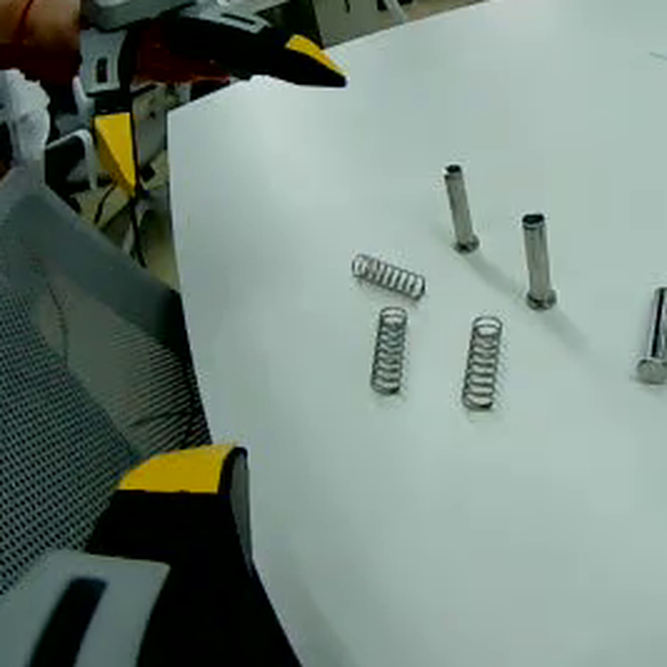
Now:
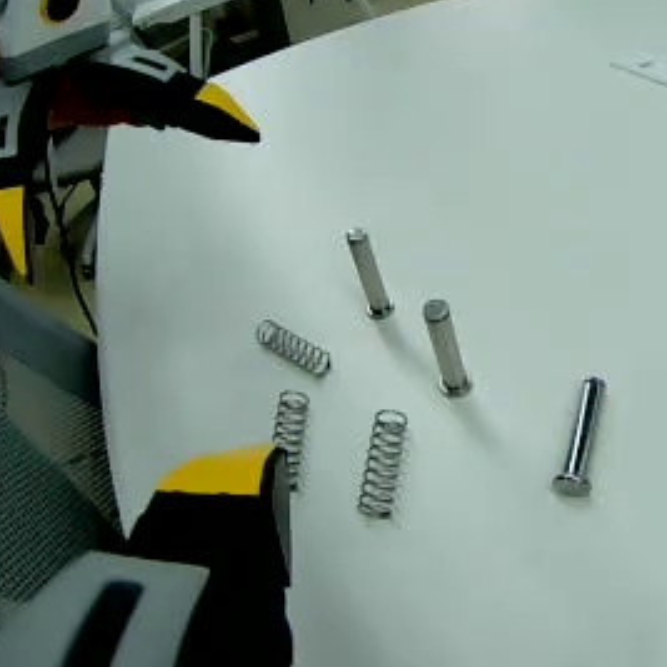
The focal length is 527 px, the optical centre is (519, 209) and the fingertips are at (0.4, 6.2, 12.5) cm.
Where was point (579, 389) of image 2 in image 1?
[652, 296]
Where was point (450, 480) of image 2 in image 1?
[541, 377]
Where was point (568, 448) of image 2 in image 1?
[645, 344]
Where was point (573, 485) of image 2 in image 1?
[653, 369]
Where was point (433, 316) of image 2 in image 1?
[529, 225]
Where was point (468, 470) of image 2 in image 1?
[556, 368]
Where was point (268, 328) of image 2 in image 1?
[362, 261]
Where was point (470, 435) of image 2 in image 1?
[557, 340]
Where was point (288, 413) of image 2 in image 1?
[388, 331]
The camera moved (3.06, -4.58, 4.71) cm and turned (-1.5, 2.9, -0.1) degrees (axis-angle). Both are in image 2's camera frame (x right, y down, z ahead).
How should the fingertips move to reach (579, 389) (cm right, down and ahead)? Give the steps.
In image 1: (652, 296)
Lens distortion: small
Without the rotation = (652, 296) rotated by (1.5, -2.9, 0.1) degrees = (623, 281)
Parallax in y = 281 - 389 = -108 px
Pixels from centre = 281 - 209 = 72 px
Depth = (focal length · move down - pixels from centre · move ahead) / parallax = (527 · (-4.58) - 72 · 4.71) / (-108) = (-2413.66 - 339.12) / (-108) = -2752.78 / (-108) = 25.5 cm
Right of the camera ≈ 3.0 cm
Down from the camera ≈ 9.1 cm
Offset = (right, down, depth) - fingertips = (3.0, 9.1, 25.5) - (0.4, 6.2, 12.5) = (2.6, 2.9, 13.0) cm
Between the fingers? no
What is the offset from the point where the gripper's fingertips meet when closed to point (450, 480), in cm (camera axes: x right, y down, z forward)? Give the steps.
In image 1: (541, 377)
Lens distortion: too large to triangulate
Estimated depth ≈ 21.7 cm
Right of the camera ≈ -3.1 cm
Down from the camera ≈ 12.4 cm
Offset = (right, down, depth) - fingertips = (-3.1, 12.4, 21.7) - (0.4, 6.2, 12.5) = (-3.5, 6.2, 9.2) cm
Between the fingers? no
